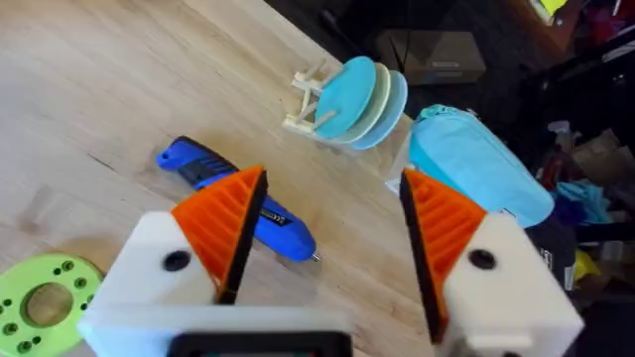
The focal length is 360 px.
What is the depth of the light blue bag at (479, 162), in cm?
49.1
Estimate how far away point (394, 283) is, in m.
0.514
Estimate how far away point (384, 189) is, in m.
0.547
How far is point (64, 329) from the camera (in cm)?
31.8
